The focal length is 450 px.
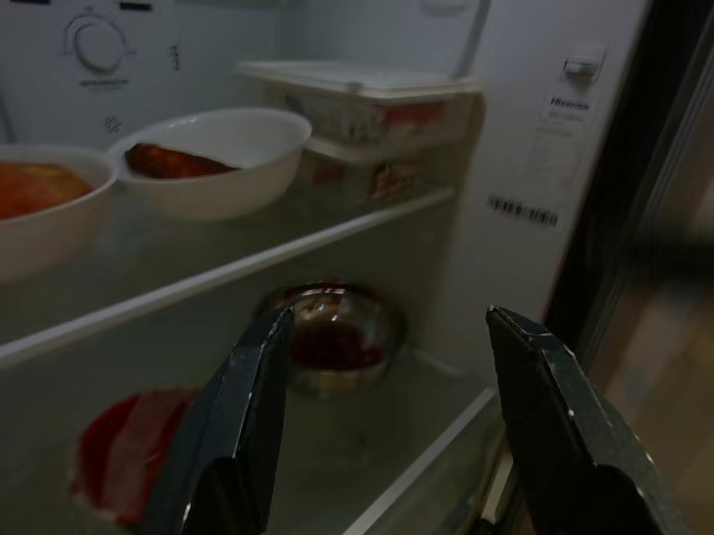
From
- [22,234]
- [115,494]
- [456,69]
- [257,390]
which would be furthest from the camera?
[456,69]

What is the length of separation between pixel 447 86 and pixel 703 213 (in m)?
0.239

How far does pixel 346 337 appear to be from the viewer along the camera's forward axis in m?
0.541

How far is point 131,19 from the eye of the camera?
0.460 m

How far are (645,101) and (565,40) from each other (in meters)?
0.086

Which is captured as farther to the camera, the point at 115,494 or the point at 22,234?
the point at 115,494

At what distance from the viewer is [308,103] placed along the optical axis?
0.403 m

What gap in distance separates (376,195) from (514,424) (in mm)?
350

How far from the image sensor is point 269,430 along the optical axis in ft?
0.262

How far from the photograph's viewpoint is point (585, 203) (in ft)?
1.375

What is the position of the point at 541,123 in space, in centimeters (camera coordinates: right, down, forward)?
(17.3, -13.7, 41.7)

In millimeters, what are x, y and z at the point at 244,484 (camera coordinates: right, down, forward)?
(-17, 33, 67)

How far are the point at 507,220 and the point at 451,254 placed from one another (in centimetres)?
8.1

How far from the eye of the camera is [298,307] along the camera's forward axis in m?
0.552

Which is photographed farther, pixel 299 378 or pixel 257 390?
pixel 299 378

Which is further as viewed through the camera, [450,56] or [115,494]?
[450,56]

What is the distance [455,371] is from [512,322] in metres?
0.501

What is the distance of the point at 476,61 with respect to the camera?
0.437 meters

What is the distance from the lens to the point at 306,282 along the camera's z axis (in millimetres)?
578

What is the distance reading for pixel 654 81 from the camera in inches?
14.10

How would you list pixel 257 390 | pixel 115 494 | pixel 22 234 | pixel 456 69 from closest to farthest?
pixel 257 390 → pixel 22 234 → pixel 115 494 → pixel 456 69

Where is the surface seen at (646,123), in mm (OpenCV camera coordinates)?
(242, -122, 370)

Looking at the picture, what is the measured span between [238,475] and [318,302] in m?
0.500
